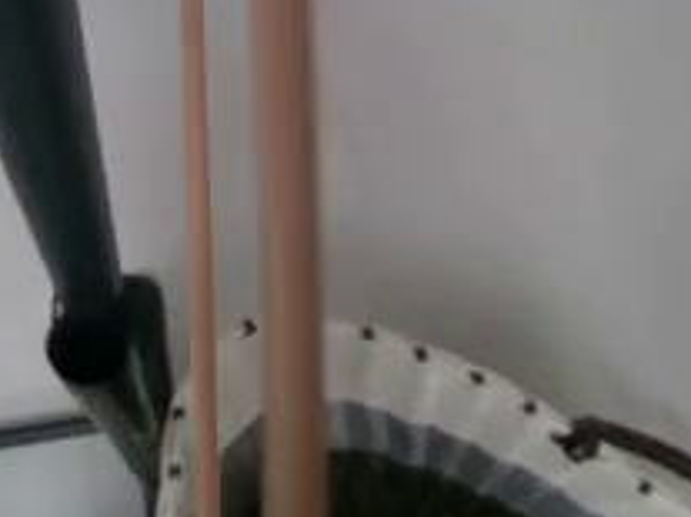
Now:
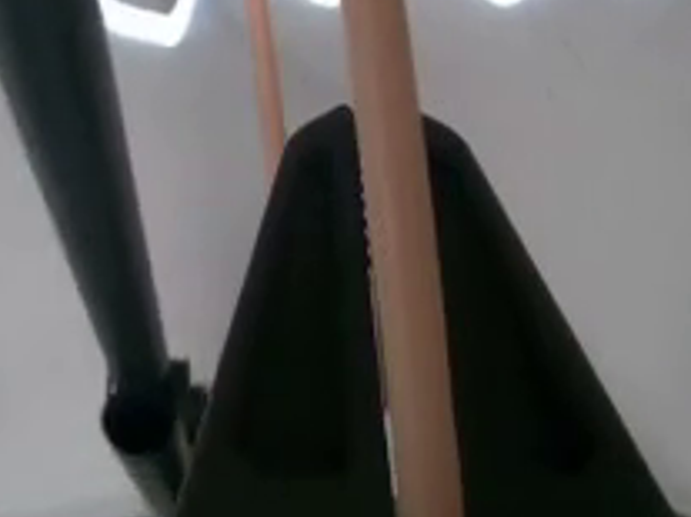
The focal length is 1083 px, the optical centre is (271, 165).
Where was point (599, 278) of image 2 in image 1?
[558, 186]
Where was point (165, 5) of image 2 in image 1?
out of view
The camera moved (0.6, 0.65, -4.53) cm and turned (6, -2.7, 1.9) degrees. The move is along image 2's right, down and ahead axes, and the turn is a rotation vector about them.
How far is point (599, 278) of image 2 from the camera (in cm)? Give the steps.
Match in image 1: (558, 186)
Lens distortion: small
With the camera's turn undone = (558, 186) rotated by (-6, 2.7, -1.9) degrees = (618, 291)
Disparity in x = 618 - 599 = 19 px
Pixels from centre = 618 - 271 = 347 px
Depth = (focal length · move right - pixels from centre · move ahead) / disparity = (1083 · 0.6 - 347 · (-4.53)) / 19 = (649.8 - (-1571.91)) / 19 = 2221.71 / 19 = 116.9 cm
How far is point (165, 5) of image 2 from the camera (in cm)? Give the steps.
Match in image 1: out of view, so can't triangulate
Estimated depth ≈ 126.8 cm
